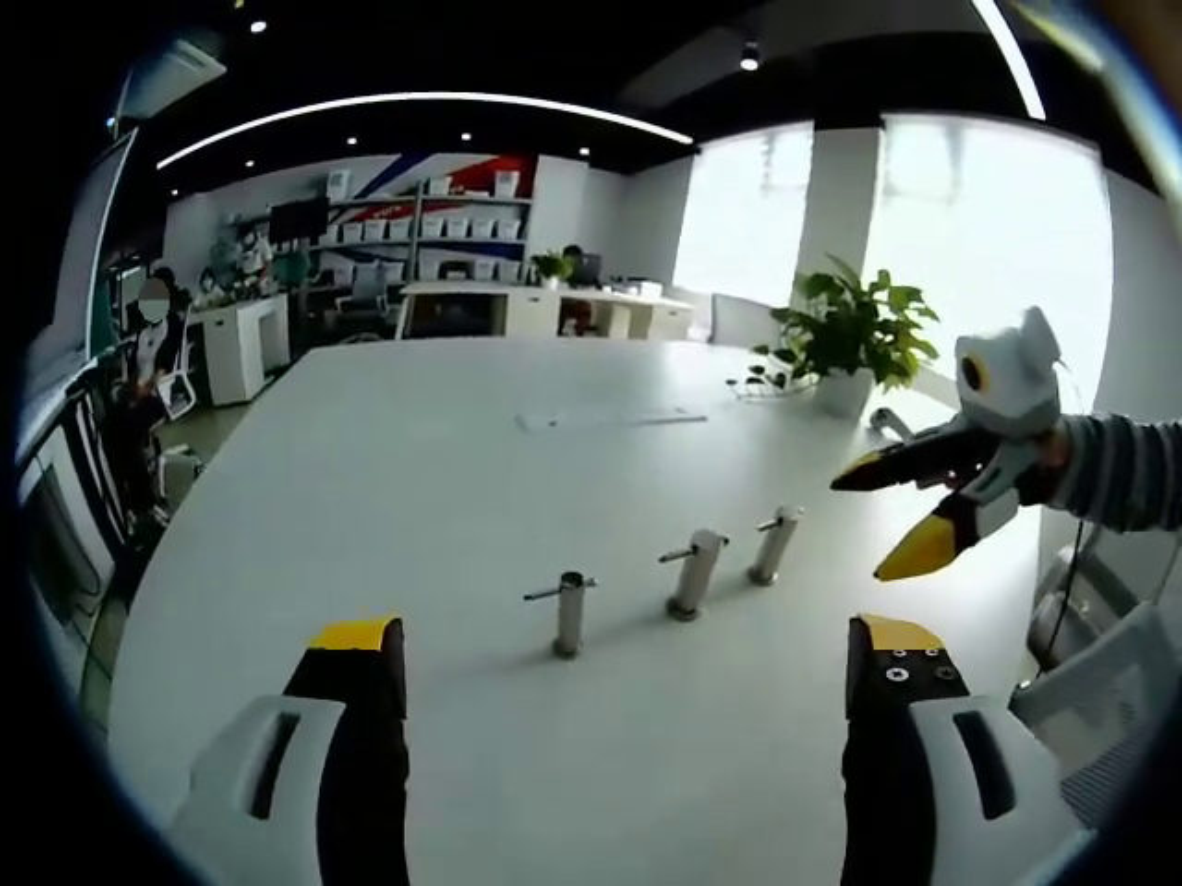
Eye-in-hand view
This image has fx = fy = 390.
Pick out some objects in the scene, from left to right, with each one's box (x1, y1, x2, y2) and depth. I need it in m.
white desk: [109, 338, 1038, 886]; 0.273 m
white storage bin: [364, 220, 388, 242]; 3.560 m
white desk: [397, 281, 693, 340]; 2.659 m
white storage bin: [421, 216, 445, 238]; 3.874 m
white storage bin: [471, 218, 495, 240]; 4.140 m
white storage bin: [473, 258, 497, 281]; 4.366 m
white storage bin: [495, 170, 521, 198]; 4.081 m
metal cylinder with pin: [525, 570, 597, 659]; 0.185 m
green potted plant: [532, 251, 574, 290]; 3.004 m
metal cylinder with pin: [659, 530, 730, 622]; 0.226 m
green potted plant: [754, 255, 938, 417]; 0.697 m

